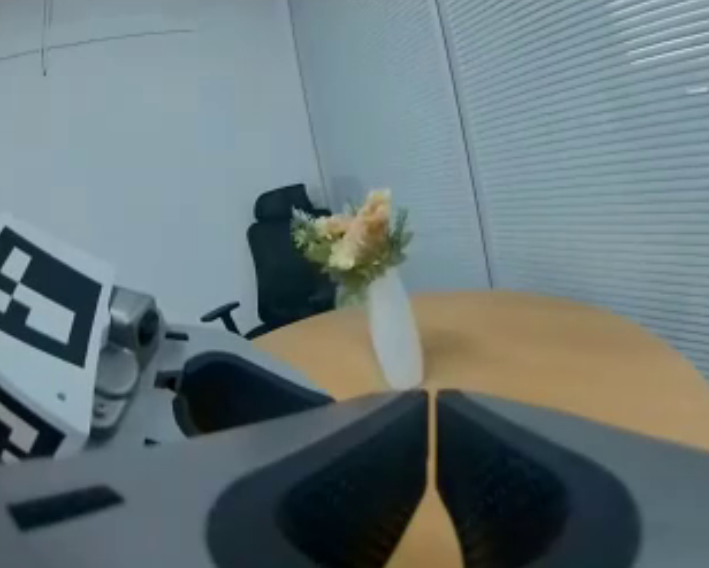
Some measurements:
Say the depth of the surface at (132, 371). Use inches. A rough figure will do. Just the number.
6
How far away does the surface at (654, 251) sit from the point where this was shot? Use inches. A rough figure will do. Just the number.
22
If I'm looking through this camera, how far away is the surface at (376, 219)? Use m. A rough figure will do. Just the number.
0.47
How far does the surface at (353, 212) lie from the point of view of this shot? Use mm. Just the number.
551
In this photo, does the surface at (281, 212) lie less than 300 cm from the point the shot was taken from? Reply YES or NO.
YES
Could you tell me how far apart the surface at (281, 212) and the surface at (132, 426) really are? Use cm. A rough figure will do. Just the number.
181
